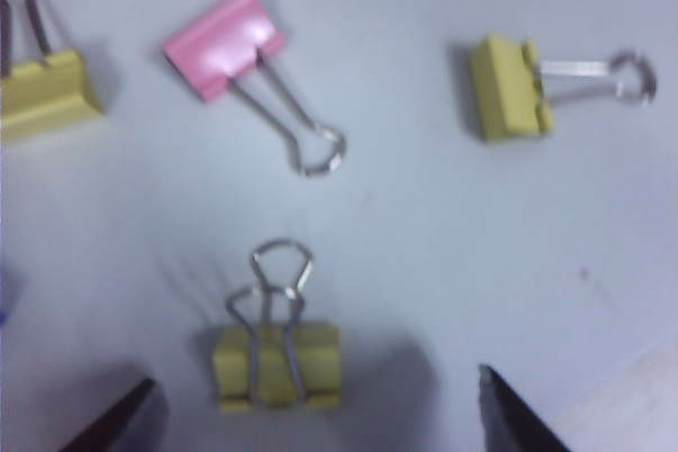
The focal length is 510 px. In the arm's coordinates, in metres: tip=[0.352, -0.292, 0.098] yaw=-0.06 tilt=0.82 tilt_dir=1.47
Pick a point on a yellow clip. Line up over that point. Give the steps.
Yellow clip: at (513, 108)
Spot straight below the gripper: (321, 383)
Offset right in the image: about 0.042 m
Offset up in the image: about 0.062 m
Image right, in the arm's axes = (cos(yaw), sin(yaw)) = (cos(-0.06), sin(-0.06)) = (0.998, -0.060)
Image up, in the arm's axes = (-sin(yaw), cos(yaw)) = (0.060, 0.998)
Move = offset right * image right + offset up * image up = 0.042 * (0.998, -0.060) + 0.062 * (0.060, 0.998) = (0.046, 0.059) m
New position = tip + move = (0.352, -0.292) + (0.046, 0.059) = (0.398, -0.233) m
Distance to move = sqrt(0.046^2 + 0.059^2) = 0.075 m
Lined up before moving (within 0.02 m)? 0.075 >= 0.02, so no
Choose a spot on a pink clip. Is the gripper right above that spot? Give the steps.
Pink clip: at (214, 52)
Spot straight below the gripper: (321, 383)
Offset right in the image: about -0.028 m
Offset up in the image: about 0.071 m
Image right, in the arm's axes = (cos(yaw), sin(yaw)) = (cos(-0.06), sin(-0.06)) = (0.998, -0.060)
Image up, in the arm's axes = (-sin(yaw), cos(yaw)) = (0.060, 0.998)
Move = offset right * image right + offset up * image up = -0.028 * (0.998, -0.060) + 0.071 * (0.060, 0.998) = (-0.024, 0.073) m
New position = tip + move = (0.352, -0.292) + (-0.024, 0.073) = (0.328, -0.219) m
Distance to move = sqrt((-0.024)^2 + 0.073^2) = 0.077 m
Lined up (within 0.02 m)? 0.077 >= 0.02, so no
